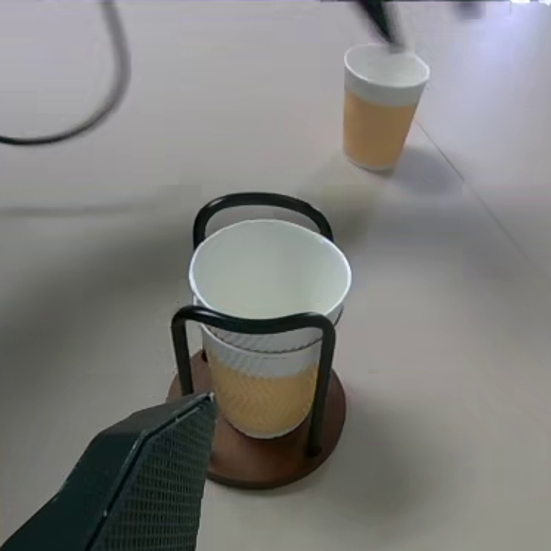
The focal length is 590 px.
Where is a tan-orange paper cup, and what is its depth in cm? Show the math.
Position in the image: (386, 77)
Edge pixels: (345, 107), (416, 108)
Apparent size = sqrt((416 - 345)^2 + (108 - 107)^2) = 71 px
Actual size ≈ 5.9 cm
Depth = focal length * actual size / apparent size = 590 * 5.9 / 71 = 49.0 cm
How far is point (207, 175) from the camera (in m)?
0.474
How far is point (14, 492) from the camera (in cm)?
29.5
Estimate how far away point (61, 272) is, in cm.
39.0
